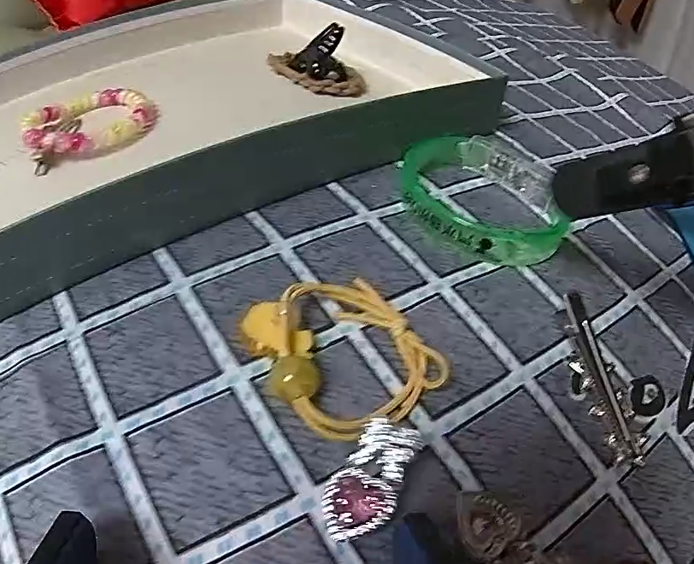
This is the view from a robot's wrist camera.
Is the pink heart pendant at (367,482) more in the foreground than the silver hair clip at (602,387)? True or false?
true

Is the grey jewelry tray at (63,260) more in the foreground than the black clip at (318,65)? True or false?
true

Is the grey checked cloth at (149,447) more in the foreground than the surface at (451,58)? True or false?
true

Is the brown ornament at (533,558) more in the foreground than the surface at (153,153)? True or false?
true

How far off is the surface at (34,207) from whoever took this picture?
0.196 m

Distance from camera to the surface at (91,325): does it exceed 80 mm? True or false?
true

